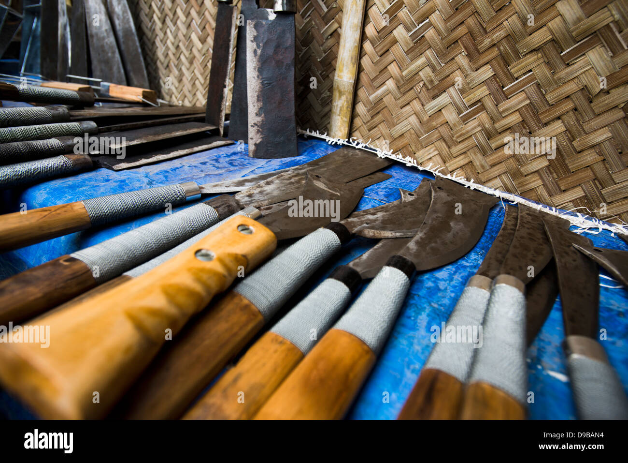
Hey, how wide's the yellow wooden handle at pixel (322, 381) in metres? Just the number.
0.038

What is the depth value of the wooden shaft at pixel (192, 360) in metres? Just the number.
0.231

How wide must the gripper open to fit around the wooden shaft at pixel (192, 360) in metres? Just the number.
0.032

Who's closer to the camera, the yellow wooden handle at pixel (322, 381) or the woven cord wrapping on handle at pixel (144, 241)?
yellow wooden handle

